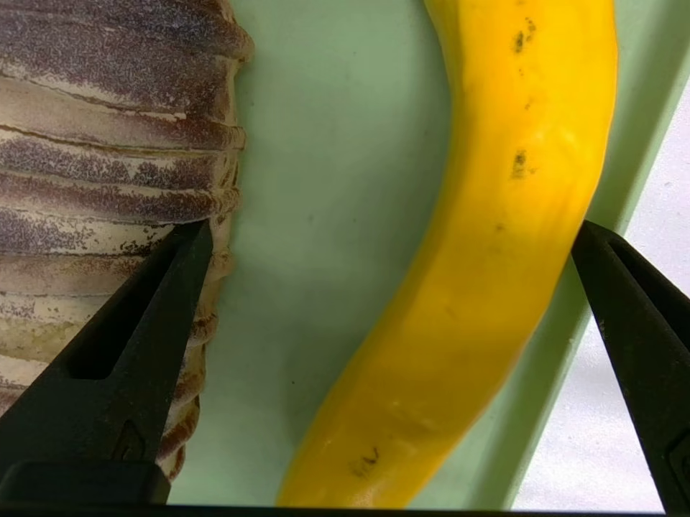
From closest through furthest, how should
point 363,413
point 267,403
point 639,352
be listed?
point 639,352
point 363,413
point 267,403

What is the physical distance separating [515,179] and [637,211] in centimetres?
5.9

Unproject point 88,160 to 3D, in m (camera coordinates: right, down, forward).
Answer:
(-0.049, -0.019, 0.088)

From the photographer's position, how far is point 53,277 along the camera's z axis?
3.60 inches

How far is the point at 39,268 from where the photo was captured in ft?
0.299

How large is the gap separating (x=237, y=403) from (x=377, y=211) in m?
0.075

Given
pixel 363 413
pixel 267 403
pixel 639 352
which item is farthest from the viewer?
pixel 267 403

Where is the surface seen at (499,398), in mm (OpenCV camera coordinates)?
(47, 43, 141)

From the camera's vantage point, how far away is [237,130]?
0.372 feet

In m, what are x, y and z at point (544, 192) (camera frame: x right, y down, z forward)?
(0.040, -0.013, 0.092)

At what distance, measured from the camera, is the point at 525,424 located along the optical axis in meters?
0.140

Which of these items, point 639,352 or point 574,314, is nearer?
point 639,352

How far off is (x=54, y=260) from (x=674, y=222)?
0.504ft

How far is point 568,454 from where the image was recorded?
0.483ft

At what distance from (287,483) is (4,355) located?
0.076 metres

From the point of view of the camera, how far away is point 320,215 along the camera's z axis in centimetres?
13.1

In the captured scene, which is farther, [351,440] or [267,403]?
[267,403]

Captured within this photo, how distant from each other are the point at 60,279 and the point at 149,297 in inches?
0.73

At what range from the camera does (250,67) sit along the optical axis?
0.401 feet

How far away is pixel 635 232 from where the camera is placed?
5.09 inches

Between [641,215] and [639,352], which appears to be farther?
[641,215]

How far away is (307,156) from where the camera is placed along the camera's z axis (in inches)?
4.99

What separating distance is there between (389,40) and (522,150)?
0.163 ft
